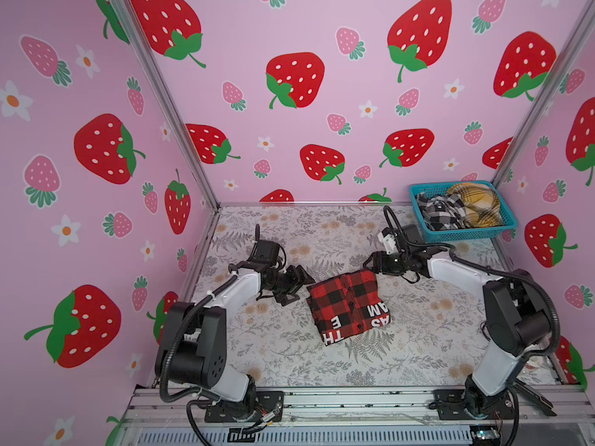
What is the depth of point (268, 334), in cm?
88.2
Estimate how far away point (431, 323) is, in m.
0.90
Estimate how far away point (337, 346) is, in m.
0.86
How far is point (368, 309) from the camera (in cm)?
88.3
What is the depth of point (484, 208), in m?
1.09
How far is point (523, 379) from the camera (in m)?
0.80
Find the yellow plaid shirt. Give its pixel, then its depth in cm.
(482, 204), 108.6 cm
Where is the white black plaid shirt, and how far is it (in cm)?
(449, 206), 110.1 cm
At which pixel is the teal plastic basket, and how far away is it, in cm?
(476, 209), 110.0 cm
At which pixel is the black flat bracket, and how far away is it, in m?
(545, 405), 0.739 m
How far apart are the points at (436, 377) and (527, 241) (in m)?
0.58
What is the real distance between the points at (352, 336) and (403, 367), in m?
0.17
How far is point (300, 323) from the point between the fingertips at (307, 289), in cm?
11.3
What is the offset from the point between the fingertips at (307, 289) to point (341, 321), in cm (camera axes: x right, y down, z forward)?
10.6, 8.7, -4.8
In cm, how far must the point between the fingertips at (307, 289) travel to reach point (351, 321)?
16.9
